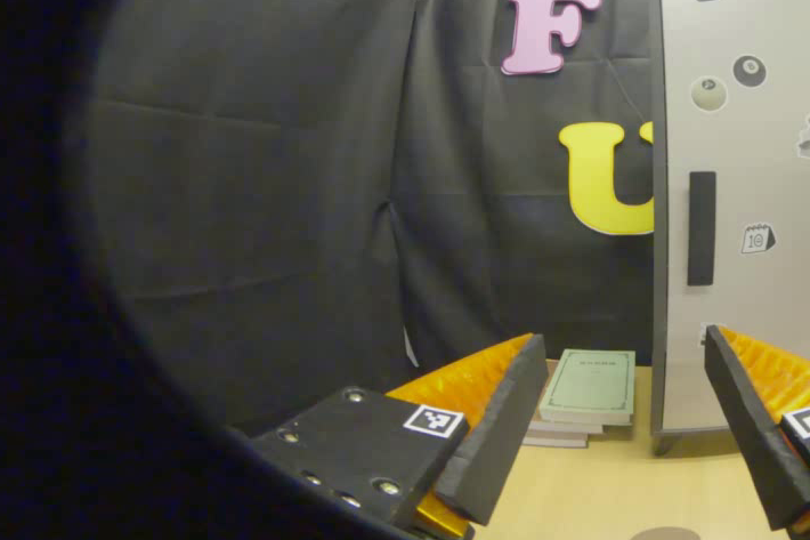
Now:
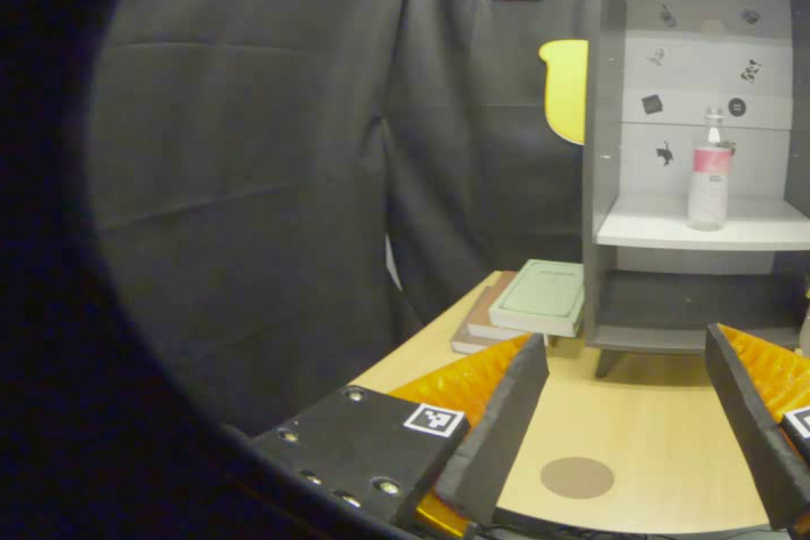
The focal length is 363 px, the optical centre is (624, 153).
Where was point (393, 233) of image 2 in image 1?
[409, 323]
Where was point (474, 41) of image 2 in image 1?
[485, 122]
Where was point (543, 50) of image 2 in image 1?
[563, 134]
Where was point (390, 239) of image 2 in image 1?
[407, 329]
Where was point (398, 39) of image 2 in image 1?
[401, 114]
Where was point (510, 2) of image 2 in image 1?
[522, 78]
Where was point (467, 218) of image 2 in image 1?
[490, 309]
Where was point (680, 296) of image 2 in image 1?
hidden
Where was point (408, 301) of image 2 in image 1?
hidden
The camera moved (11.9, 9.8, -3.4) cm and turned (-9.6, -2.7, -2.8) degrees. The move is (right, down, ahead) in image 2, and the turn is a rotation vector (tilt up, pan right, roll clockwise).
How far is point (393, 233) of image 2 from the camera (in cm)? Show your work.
Match in image 1: (409, 323)
Lens distortion: too large to triangulate
Depth ≈ 96.0 cm
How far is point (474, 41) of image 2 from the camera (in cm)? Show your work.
Match in image 1: (485, 122)
Lens distortion: too large to triangulate
Depth ≈ 96.4 cm
